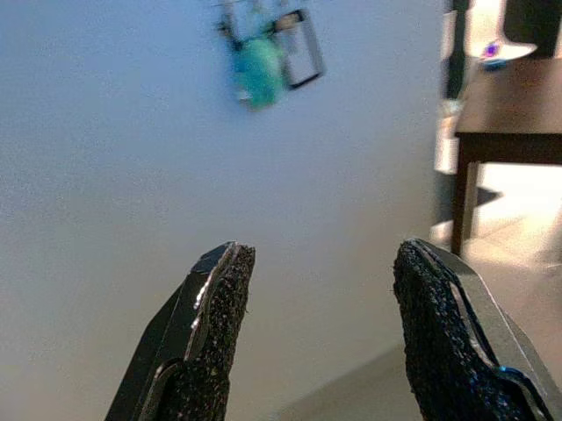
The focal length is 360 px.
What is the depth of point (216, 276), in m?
0.088
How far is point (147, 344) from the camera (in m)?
0.072
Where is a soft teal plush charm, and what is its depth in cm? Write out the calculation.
Pixel: (258, 61)
Edge pixels: (257, 38), (261, 107)
Size in the image = √((261 - 257)² + (107 - 38)²) = 69 px
True size ≈ 8.7 cm
Depth = focal length × true size / size in the image = 360 × 8.7 / 69 = 45.4 cm
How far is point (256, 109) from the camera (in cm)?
49.4
